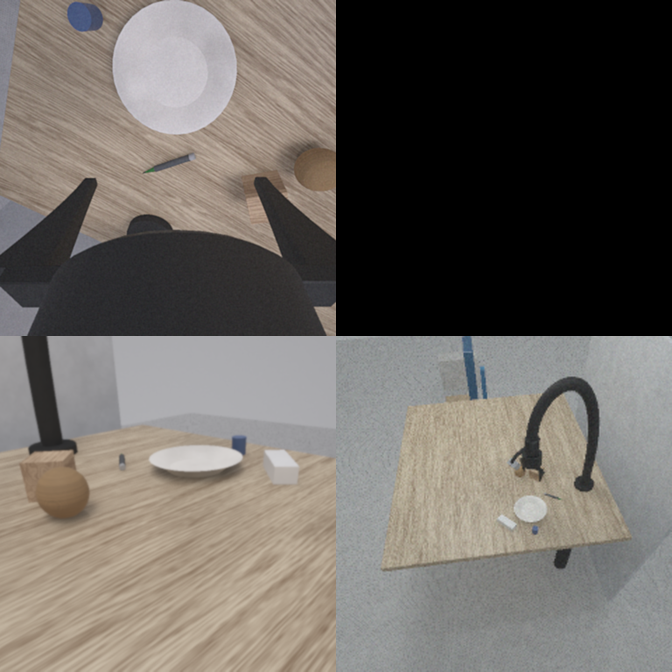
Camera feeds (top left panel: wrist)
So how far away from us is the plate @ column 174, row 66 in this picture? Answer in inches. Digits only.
10.2
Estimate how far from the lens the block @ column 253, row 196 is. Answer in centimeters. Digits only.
29.2
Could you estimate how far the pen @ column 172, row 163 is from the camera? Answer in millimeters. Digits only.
329
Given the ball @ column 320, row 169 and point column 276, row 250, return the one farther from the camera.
point column 276, row 250
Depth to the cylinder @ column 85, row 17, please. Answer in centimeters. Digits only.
22.2
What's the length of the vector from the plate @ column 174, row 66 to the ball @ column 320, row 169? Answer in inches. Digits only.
8.3
